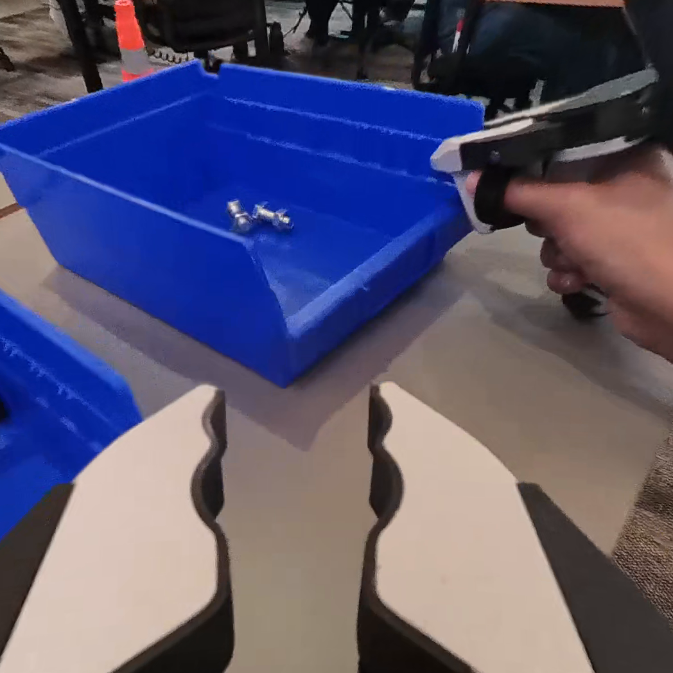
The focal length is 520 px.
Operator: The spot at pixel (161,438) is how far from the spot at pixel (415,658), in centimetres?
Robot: My estimate is 6.3 centimetres.
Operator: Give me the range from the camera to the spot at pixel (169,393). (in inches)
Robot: 12.2 inches from the camera.
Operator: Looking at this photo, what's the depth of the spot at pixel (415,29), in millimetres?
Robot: Maybe 4251 millimetres.
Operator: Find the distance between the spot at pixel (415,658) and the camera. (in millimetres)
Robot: It's about 62 millimetres away.
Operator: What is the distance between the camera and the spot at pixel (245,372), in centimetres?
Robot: Roughly 32.3 centimetres from the viewpoint.
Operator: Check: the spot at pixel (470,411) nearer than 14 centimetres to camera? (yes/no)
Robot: no
